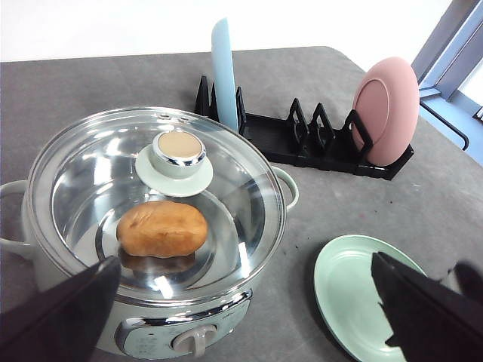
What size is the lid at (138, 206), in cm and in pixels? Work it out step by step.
Real size: about 23.7 cm
Endpoints: (27, 206), (284, 206)
Size in the image = 284 - 27 = 257 px
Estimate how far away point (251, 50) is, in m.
0.937
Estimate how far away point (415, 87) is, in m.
0.549
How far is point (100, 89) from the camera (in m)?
0.635
